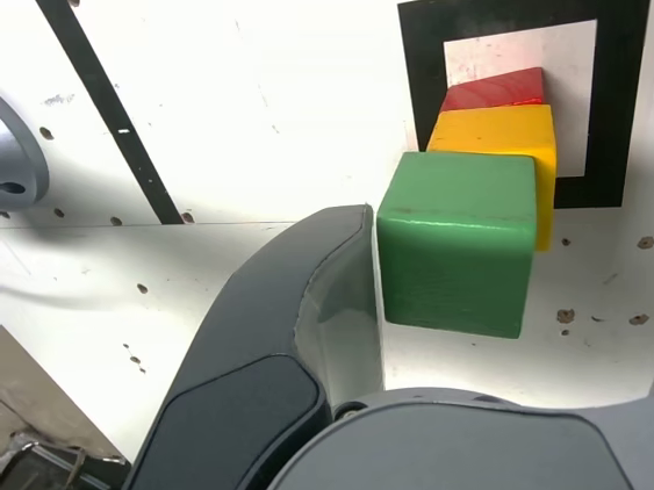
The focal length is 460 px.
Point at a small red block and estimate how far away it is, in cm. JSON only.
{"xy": [519, 87], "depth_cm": 18.4}
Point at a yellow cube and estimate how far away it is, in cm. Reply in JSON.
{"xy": [509, 129], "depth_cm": 15.5}
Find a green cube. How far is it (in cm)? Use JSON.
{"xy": [458, 213], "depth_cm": 11.6}
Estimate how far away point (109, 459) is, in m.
1.675
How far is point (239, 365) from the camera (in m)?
0.073
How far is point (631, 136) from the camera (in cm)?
20.3
